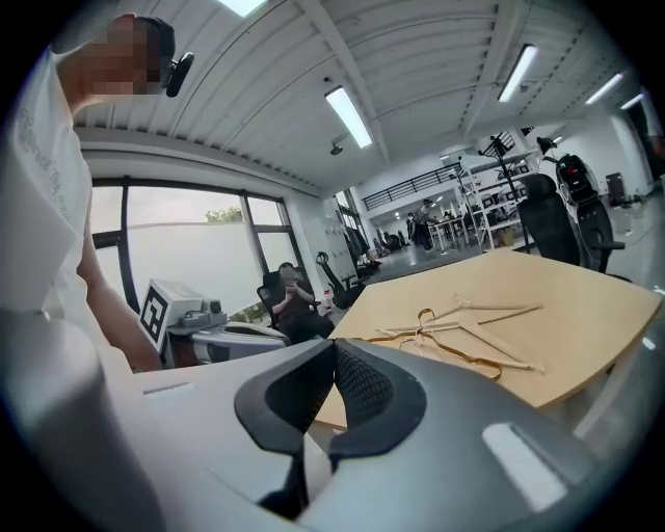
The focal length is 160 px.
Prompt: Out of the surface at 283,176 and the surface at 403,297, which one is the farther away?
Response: The surface at 283,176.

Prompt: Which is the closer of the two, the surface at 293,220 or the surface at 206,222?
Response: The surface at 206,222.

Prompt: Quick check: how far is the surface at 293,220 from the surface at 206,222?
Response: 1.63 m.

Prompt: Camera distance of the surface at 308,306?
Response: 1.77 m.

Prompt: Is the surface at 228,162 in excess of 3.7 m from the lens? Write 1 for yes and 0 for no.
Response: 0

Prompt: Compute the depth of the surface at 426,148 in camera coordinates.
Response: 2.80 m.

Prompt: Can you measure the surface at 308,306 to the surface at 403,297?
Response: 1.28 m.

